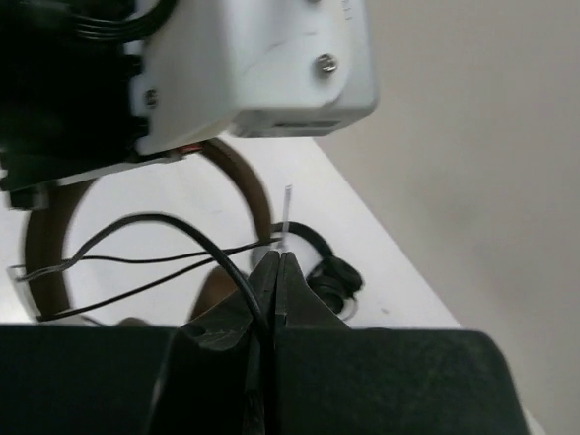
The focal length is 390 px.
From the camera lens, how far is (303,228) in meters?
0.650

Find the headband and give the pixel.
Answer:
[252, 187]

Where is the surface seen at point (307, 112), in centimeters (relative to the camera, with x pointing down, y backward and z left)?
(-2.7, -10.0, -0.4)

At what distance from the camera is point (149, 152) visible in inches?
4.96

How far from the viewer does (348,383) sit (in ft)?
0.101

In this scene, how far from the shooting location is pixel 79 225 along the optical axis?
1.613ft

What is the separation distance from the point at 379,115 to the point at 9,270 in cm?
61.3

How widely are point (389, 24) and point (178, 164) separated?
1.419ft

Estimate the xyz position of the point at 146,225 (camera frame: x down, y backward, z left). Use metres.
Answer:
(0.011, -0.538, 0.199)

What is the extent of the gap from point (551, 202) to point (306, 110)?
23.26 inches

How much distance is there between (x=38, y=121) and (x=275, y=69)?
2.95 inches

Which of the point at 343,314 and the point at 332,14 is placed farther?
the point at 343,314

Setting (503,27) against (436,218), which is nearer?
(503,27)

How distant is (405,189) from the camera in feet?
2.374

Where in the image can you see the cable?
(222, 262)

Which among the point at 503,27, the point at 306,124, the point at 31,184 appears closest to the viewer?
the point at 306,124

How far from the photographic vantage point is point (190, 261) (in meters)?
0.536

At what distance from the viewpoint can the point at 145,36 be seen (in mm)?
116

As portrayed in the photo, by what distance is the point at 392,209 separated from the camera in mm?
756
